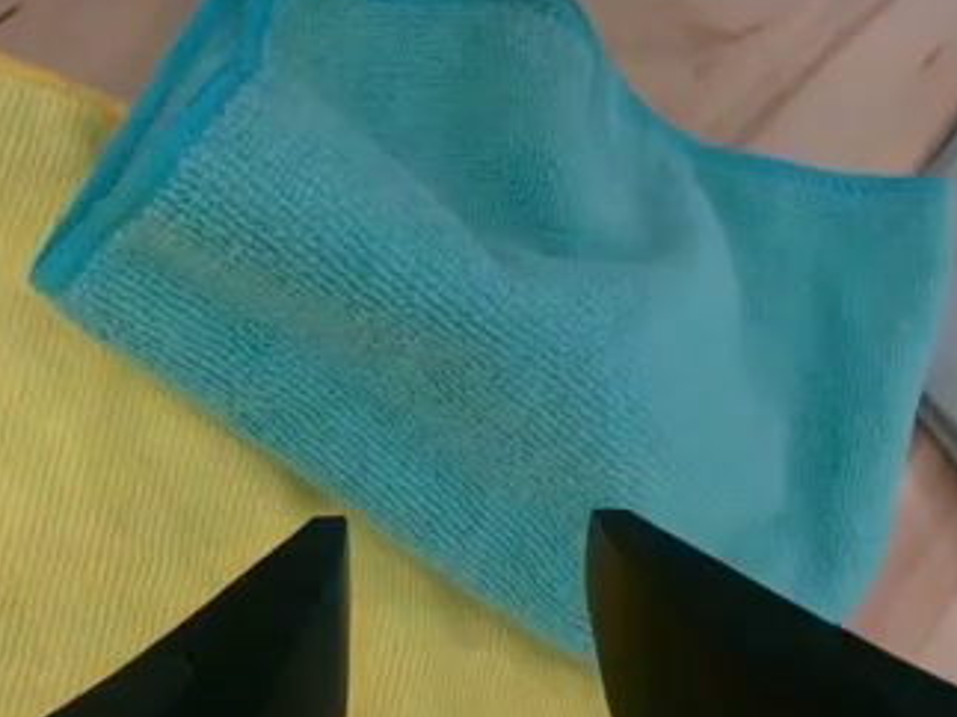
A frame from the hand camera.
Input: lateral offset of the turquoise towel at (x=534, y=309) from the gripper fingers? Answer in centimeters.
Output: 2.2 cm right.
Input: How much up-down offset separates the turquoise towel at (x=534, y=309) from the TCP's approach line in the tool frame? Answer in centimeters.
Output: 0.4 cm up.
Input: How far past the fingertips, in the pointing direction, is the turquoise towel at (x=534, y=309)? Answer in centimeters.
Output: 9.5 cm.
